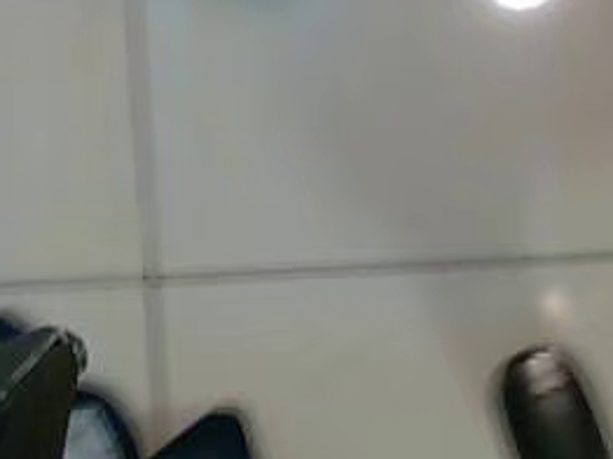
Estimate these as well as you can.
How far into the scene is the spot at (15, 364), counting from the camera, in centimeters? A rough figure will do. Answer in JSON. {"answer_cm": 10}
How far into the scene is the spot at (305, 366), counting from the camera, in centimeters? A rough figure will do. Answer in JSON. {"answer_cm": 68}
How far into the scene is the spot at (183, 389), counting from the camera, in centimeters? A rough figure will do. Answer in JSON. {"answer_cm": 69}
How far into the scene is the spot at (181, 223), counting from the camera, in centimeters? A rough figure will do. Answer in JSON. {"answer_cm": 69}
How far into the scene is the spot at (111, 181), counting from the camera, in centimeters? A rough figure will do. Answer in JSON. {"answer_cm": 70}
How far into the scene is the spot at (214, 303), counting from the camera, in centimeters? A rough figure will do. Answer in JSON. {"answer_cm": 69}
